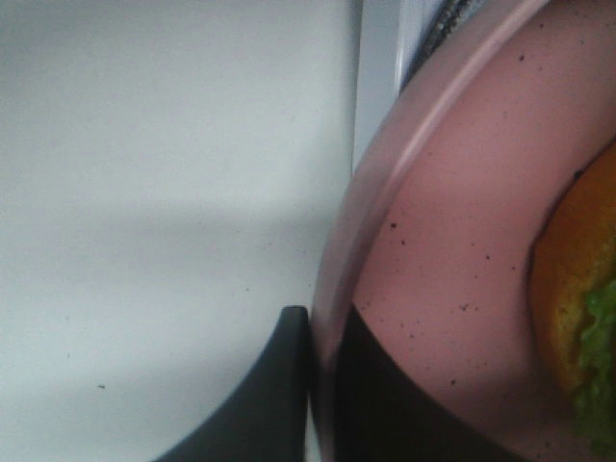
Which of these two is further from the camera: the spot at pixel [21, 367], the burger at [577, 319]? The spot at pixel [21, 367], by depth.
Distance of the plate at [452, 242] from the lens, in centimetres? 12.6 cm from the camera.
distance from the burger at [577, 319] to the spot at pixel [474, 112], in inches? Around 2.5 in.
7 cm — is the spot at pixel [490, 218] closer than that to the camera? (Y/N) N
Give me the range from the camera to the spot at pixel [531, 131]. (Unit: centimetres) The camera is 12.2 cm from the spot at pixel [531, 131].
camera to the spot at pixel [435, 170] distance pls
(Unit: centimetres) I'd estimate 11.6 cm.
